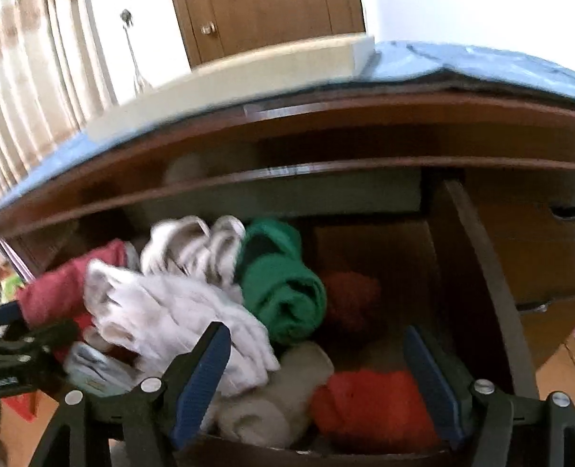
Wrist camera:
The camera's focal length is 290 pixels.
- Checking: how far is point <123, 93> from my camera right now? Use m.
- around 1.167 metres
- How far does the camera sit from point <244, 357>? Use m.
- around 0.131 metres
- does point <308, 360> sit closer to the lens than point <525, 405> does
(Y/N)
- N
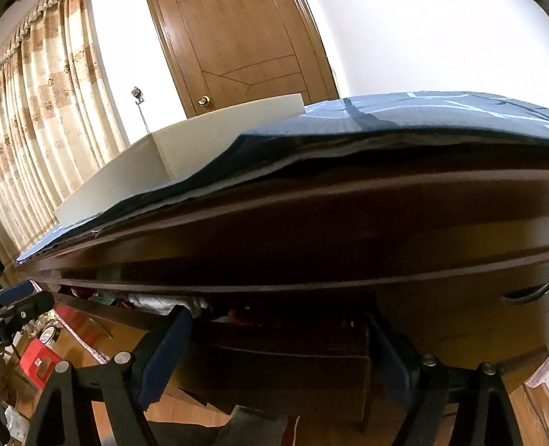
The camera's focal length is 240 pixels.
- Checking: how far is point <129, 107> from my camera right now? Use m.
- around 1.140 metres
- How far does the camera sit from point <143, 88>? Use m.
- around 1.109 metres
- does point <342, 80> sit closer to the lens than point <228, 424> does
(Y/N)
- N
